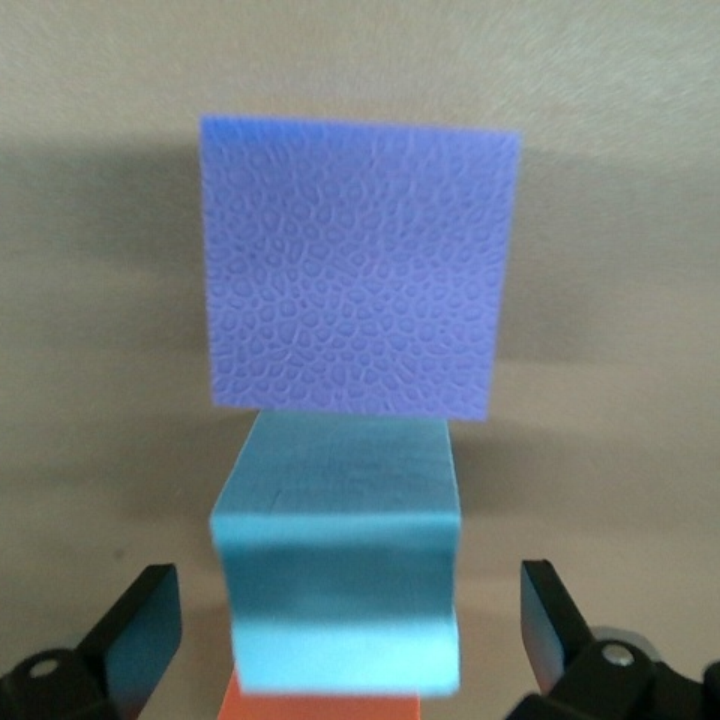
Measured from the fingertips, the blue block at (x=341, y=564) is three centimetres away.
